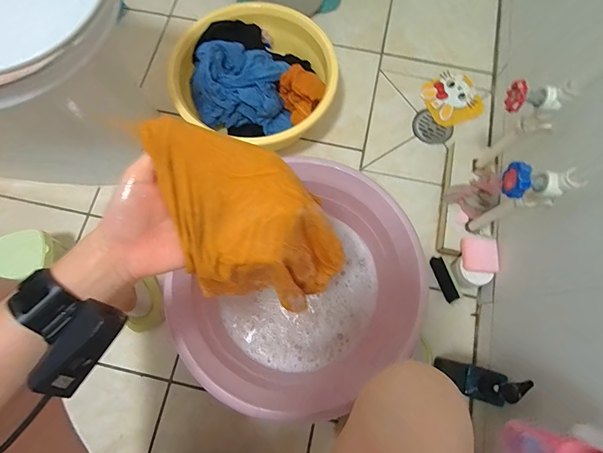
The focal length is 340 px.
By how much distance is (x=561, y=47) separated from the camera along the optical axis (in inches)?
31.10

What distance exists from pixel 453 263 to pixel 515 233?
140mm

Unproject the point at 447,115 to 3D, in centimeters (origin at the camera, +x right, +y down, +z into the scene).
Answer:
(38.9, -29.5, 91.5)

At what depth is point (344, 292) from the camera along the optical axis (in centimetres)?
74.5

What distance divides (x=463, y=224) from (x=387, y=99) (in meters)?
0.392

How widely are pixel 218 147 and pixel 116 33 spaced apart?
3.100ft

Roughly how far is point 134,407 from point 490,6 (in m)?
1.393

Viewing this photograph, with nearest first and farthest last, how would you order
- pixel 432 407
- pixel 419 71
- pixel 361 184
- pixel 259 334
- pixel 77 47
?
pixel 432 407 < pixel 77 47 < pixel 361 184 < pixel 259 334 < pixel 419 71

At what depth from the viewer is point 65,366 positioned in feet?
0.788

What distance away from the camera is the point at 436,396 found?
0.841 ft

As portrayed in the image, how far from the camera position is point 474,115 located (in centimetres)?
90.6

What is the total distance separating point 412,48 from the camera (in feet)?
3.202

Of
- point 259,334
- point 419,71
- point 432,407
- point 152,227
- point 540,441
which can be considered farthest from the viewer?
point 419,71

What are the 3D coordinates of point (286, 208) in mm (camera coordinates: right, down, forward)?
(-14, -17, 315)

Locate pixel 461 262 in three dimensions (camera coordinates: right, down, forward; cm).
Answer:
(35.2, 8.0, 75.6)

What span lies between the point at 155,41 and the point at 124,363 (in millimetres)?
856

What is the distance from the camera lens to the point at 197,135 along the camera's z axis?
0.923 ft

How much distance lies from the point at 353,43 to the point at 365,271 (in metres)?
0.643

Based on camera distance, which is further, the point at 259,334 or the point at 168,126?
the point at 259,334

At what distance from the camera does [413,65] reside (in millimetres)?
955

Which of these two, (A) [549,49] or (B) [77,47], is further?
(A) [549,49]

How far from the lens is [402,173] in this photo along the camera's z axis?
85.4cm

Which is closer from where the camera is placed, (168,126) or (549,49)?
(168,126)
